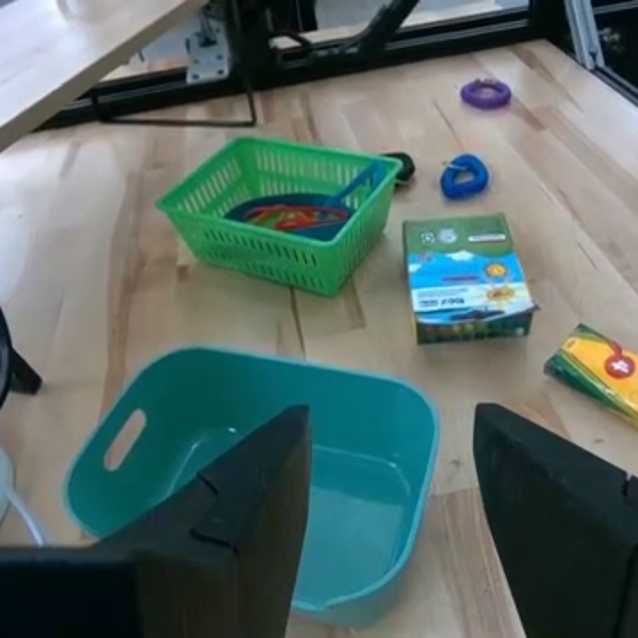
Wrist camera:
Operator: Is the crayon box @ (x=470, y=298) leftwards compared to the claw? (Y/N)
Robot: N
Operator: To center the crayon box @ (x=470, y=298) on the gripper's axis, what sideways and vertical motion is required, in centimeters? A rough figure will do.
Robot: right 7, down 5
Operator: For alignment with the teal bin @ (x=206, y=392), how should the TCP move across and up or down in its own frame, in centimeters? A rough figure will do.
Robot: left 8, down 8
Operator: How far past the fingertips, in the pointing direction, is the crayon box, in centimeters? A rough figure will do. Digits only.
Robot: 24
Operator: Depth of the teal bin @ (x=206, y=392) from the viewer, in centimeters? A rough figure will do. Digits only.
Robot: 31
